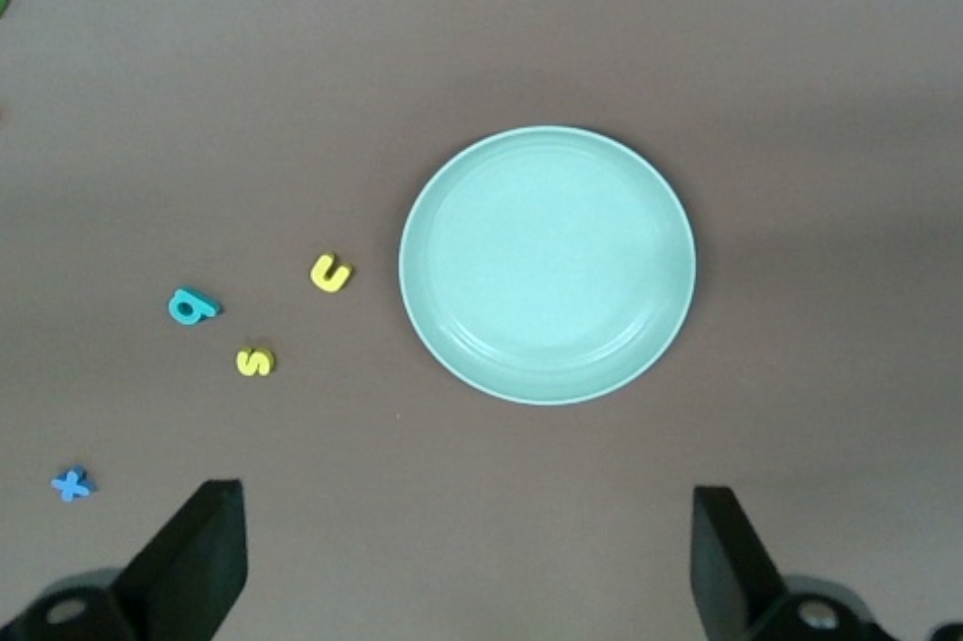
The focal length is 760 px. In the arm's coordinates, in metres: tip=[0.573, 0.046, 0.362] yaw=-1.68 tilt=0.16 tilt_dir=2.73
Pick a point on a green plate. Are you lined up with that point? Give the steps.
Green plate: pixel (547, 264)
Where the gripper would land: (528, 171)
Error right in the image ≈ 0.012 m
Error up in the image ≈ -0.066 m
Image right, in the arm's axes = (cos(yaw), sin(yaw)) = (cos(-1.68), sin(-1.68)) = (-0.109, -0.994)
Image up, in the arm's axes = (-sin(yaw), cos(yaw)) = (0.994, -0.109)
Move = error right * image right + error up * image up = 0.012 * (-0.109, -0.994) + (-0.066) * (0.994, -0.109) = (-0.067, -0.005) m
Target = tip + move = (0.573, 0.046) + (-0.067, -0.005) = (0.506, 0.041) m
Distance to move = sqrt((-0.067)^2 + (-0.005)^2) = 0.067 m
Lined up (within 0.02 m)? 0.067 >= 0.02, so no
